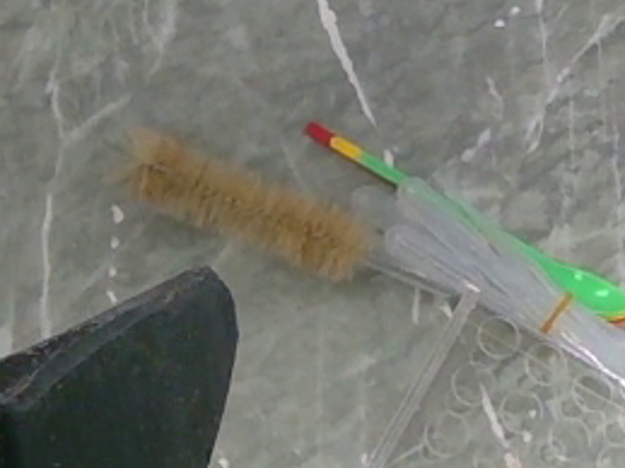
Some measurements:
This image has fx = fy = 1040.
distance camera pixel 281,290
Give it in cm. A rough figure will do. Approximately 40 centimetres
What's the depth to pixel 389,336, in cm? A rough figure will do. Approximately 39 centimetres
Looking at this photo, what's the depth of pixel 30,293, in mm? Approximately 391 millimetres
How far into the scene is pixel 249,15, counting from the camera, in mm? Approximately 435 millimetres
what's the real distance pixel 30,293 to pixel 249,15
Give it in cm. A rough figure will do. Approximately 14 centimetres
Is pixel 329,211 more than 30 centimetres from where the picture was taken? Yep
